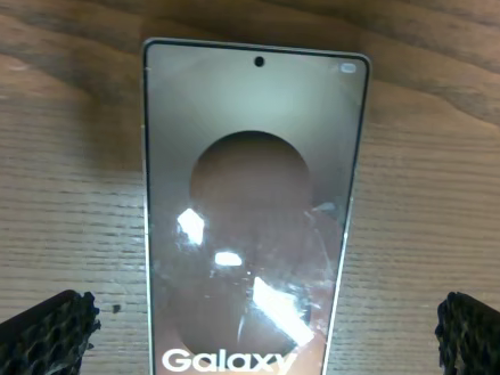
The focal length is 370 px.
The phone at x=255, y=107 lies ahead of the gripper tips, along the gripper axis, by 0.06 m.
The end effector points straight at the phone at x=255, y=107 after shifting 0.00 m left and 0.04 m up.
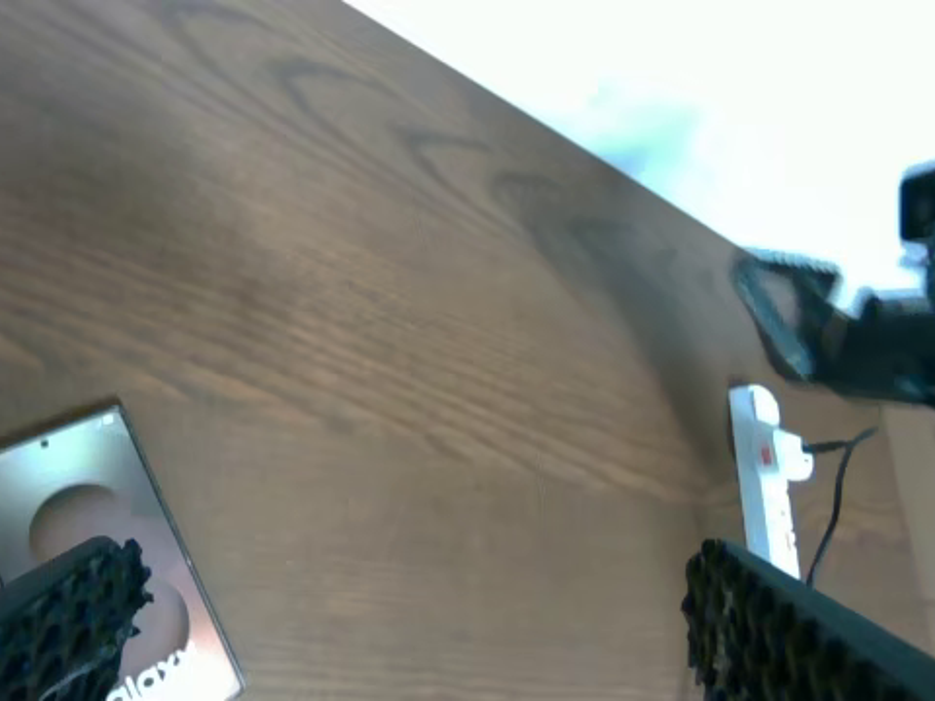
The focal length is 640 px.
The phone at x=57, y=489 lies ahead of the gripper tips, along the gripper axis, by 0.17 m.
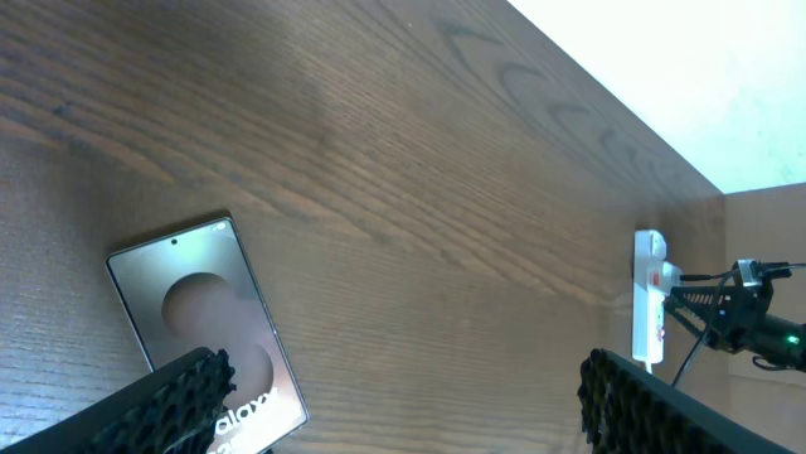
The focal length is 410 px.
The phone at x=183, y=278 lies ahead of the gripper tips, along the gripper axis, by 0.15 m.
